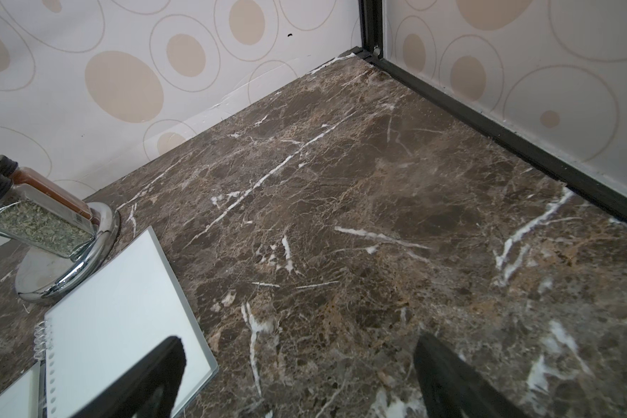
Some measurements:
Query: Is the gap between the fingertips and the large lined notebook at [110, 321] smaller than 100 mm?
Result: No
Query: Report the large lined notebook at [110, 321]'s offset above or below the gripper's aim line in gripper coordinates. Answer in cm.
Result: Down: 12.7 cm
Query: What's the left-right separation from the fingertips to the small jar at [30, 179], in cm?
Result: Left: 32.0 cm
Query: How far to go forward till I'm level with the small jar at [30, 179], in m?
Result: 0.201 m
